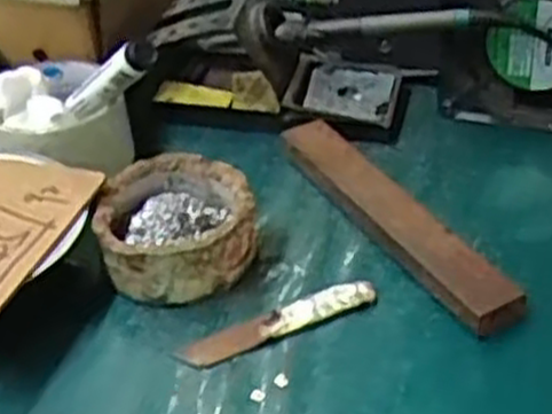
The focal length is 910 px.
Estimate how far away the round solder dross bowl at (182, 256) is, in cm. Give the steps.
Opposite edges: (91, 228), (258, 228)
Real size ≈ 8.8 cm
Apparent size = 258 − 91 = 167 px
Distance from the camera = focal length × real size ÷ apparent size = 910 × 8.8 ÷ 167 = 48.0 cm
